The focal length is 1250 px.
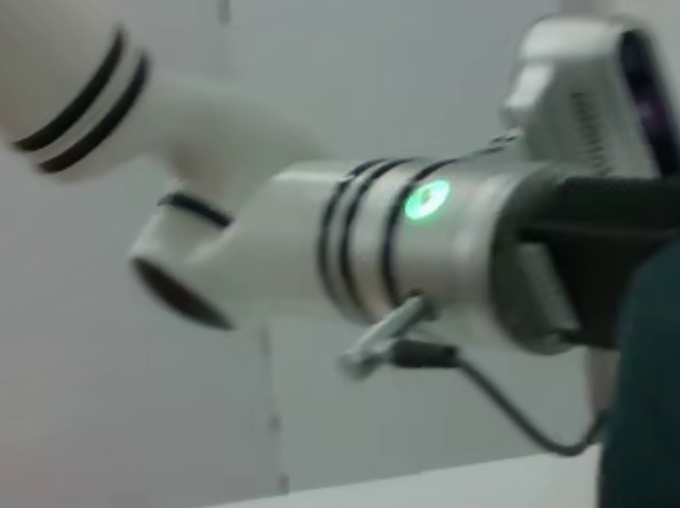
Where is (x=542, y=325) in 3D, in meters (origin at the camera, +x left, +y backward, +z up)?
(-0.058, -0.353, -0.020)

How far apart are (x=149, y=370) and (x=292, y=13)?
459 millimetres

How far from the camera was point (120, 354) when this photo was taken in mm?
1522

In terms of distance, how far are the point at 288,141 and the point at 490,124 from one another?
96.7cm

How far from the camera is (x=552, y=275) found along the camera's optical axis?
34.4 cm

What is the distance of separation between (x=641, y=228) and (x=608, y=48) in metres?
0.10

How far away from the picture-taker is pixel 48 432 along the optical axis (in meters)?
1.53

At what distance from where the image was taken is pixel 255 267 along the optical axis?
44.7 cm

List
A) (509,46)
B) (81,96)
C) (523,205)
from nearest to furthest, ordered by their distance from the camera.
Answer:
(523,205), (81,96), (509,46)

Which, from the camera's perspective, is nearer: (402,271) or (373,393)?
(402,271)

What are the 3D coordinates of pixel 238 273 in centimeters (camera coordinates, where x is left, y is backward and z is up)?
(3.6, -45.6, -0.7)

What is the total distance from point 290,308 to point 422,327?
0.257 feet

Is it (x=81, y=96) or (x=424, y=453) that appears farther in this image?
(x=424, y=453)

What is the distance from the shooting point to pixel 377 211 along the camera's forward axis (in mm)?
392

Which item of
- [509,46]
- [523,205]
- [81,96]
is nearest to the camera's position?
[523,205]

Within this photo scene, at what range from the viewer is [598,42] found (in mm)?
396

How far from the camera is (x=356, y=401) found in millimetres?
1556

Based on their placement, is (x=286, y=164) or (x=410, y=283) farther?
(x=286, y=164)

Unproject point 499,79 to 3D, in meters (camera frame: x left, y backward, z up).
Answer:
(-0.178, -1.401, 0.195)

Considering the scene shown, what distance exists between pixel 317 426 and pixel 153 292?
1.09m

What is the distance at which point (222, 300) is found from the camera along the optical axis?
18.48 inches

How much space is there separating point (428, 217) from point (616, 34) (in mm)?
88

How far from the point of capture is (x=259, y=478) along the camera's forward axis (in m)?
1.57
